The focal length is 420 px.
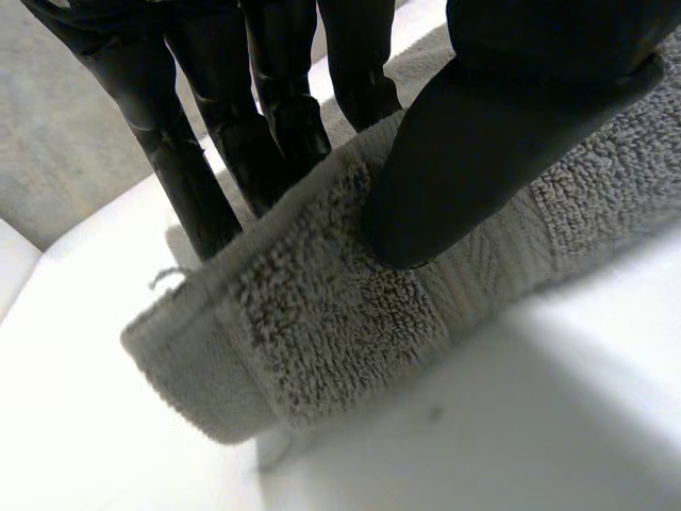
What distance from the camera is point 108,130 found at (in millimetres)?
577

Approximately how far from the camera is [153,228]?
427 millimetres

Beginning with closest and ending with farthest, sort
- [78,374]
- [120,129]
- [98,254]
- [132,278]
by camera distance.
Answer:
[78,374], [132,278], [98,254], [120,129]

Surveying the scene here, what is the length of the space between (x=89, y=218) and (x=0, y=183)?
0.369ft

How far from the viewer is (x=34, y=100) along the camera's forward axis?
0.53 m

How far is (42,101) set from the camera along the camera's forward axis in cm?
53.8

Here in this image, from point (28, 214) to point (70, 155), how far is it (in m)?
0.10

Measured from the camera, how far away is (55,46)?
1.707 ft

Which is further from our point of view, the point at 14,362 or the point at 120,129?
the point at 120,129

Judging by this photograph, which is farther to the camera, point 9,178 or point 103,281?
point 9,178

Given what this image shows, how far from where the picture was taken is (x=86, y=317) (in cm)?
33.9

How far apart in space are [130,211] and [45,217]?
172mm

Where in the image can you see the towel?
(320, 320)

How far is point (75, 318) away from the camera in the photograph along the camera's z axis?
0.35m

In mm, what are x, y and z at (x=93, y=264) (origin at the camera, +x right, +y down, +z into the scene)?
(-261, 6, 437)

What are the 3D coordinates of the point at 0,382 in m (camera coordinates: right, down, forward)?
(-0.266, 0.096, 0.323)

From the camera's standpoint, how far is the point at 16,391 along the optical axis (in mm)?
297

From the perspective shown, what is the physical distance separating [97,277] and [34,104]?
303 mm
